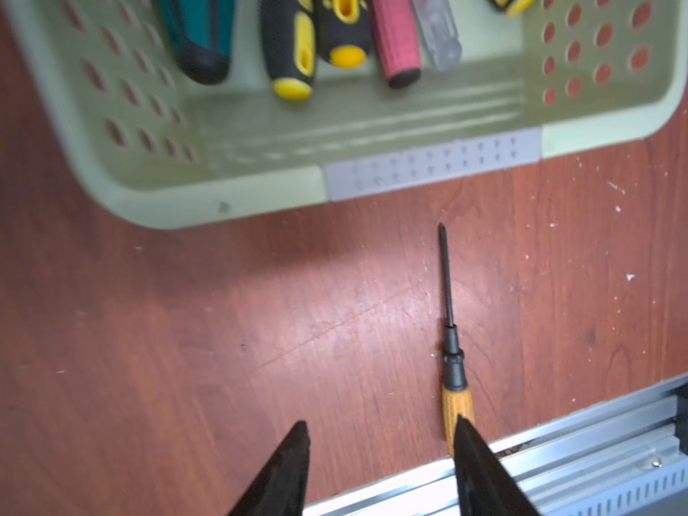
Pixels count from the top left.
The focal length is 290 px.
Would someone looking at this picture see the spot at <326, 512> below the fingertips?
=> Yes.
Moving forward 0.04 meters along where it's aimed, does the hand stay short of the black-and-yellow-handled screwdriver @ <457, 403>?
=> yes
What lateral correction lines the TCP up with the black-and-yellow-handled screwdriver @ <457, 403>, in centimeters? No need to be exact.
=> For the black-and-yellow-handled screwdriver @ <457, 403>: 5 centimeters right.
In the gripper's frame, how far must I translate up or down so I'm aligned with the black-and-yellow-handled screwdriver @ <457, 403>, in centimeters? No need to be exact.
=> You'd move 9 centimeters down.
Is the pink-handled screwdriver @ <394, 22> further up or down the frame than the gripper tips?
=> The pink-handled screwdriver @ <394, 22> is further up in the frame.
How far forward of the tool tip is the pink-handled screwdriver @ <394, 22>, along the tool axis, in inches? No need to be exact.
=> The pink-handled screwdriver @ <394, 22>: 5 inches.
